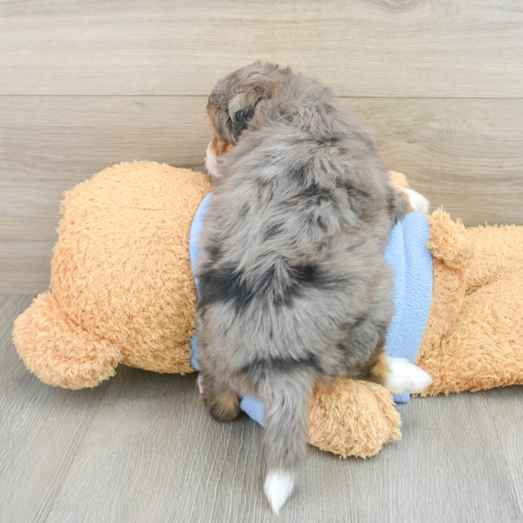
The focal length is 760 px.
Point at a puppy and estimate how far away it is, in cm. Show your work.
Pixel: (292, 257)
Edges: (278, 510), (289, 69)
Apparent size = √((289 − 278)² + (510 − 69)²) = 441 px
Real size ≈ 37.6 cm
Depth = focal length × real size / apparent size = 760 × 37.6 / 441 = 64.8 cm
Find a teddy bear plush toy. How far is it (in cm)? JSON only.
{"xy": [435, 300], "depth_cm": 74.0}
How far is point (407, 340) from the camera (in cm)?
71.5
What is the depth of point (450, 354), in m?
0.750
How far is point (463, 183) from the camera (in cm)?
86.1
